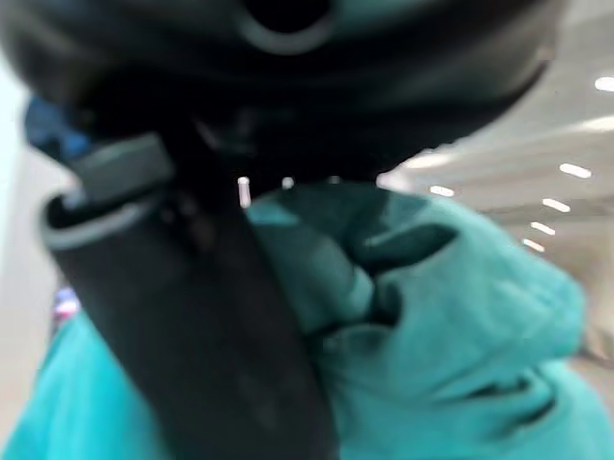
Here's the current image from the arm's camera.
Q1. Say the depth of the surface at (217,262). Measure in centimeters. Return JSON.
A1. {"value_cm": 6.1}

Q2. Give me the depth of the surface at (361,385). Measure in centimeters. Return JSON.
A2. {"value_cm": 6.6}

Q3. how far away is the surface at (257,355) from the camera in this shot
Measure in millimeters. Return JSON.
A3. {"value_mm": 64}

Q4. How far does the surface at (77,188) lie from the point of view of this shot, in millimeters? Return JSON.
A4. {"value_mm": 61}

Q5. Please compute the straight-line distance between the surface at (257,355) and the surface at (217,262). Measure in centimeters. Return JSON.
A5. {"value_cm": 2.3}

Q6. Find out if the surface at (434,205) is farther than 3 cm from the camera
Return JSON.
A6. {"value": true}

